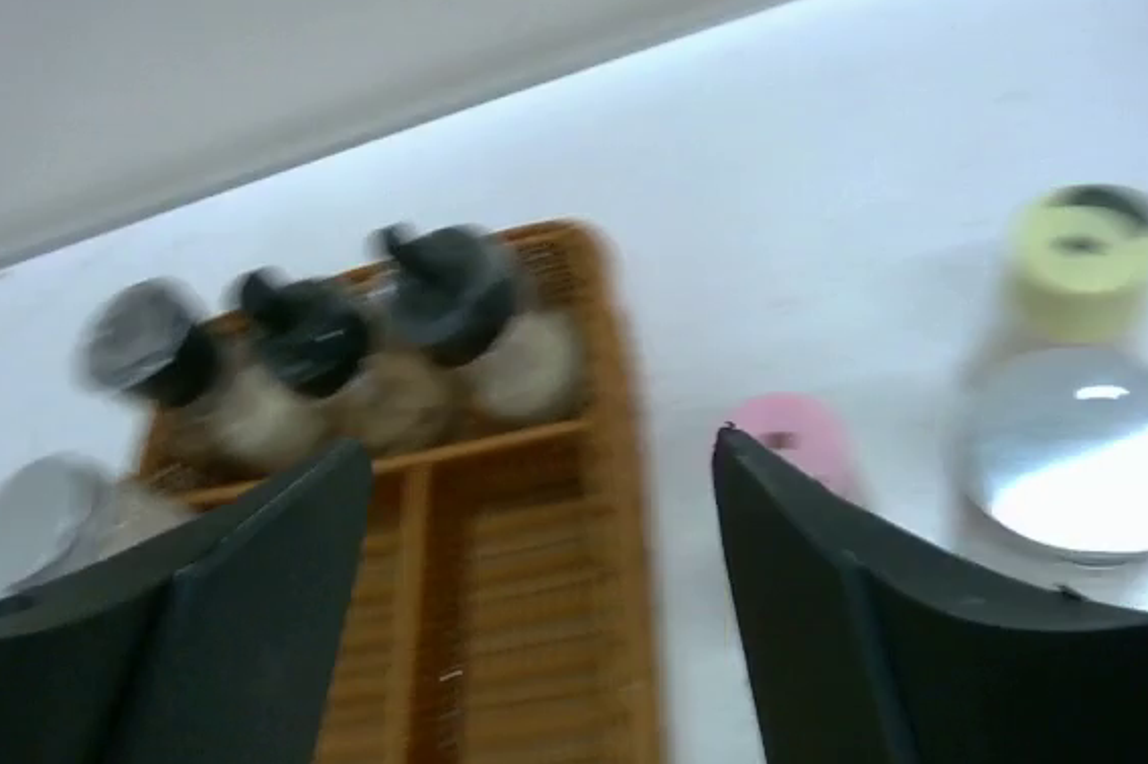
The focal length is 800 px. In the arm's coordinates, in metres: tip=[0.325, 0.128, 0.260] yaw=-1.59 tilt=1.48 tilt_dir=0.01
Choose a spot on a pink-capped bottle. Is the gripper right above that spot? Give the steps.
Pink-capped bottle: at (796, 440)
Spot straight below the gripper: (766, 693)
Gap right in the image ≈ 0.038 m
Gap up in the image ≈ 0.060 m
Image right, in the arm's axes = (cos(yaw), sin(yaw)) = (cos(-1.59), sin(-1.59)) = (-0.019, -1.000)
Image up, in the arm's axes = (-sin(yaw), cos(yaw)) = (1.000, -0.019)
Move = gap right · image right + gap up · image up = 0.038 · (-0.019, -1.000) + 0.060 · (1.000, -0.019) = (0.059, -0.039) m
New position = tip + move = (0.325, 0.128) + (0.059, -0.039) = (0.384, 0.089) m
Distance to move = √(0.059² + (-0.039)²) = 0.071 m
Lined up (within 0.02 m)? 0.071 ≥ 0.02, so no
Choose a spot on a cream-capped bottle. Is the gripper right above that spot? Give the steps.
Cream-capped bottle: at (1086, 242)
Spot straight below the gripper: (766, 693)
Gap right in the image ≈ 0.147 m
Gap up in the image ≈ 0.113 m
Image right, in the arm's axes = (cos(yaw), sin(yaw)) = (cos(-1.59), sin(-1.59)) = (-0.019, -1.000)
Image up, in the arm's axes = (-sin(yaw), cos(yaw)) = (1.000, -0.019)
Move = gap right · image right + gap up · image up = 0.147 · (-0.019, -1.000) + 0.113 · (1.000, -0.019) = (0.110, -0.149) m
New position = tip + move = (0.325, 0.128) + (0.110, -0.149) = (0.435, -0.021) m
Distance to move = √(0.110² + (-0.149)²) = 0.185 m
Lined up (within 0.02 m)? 0.185 ≥ 0.02, so no
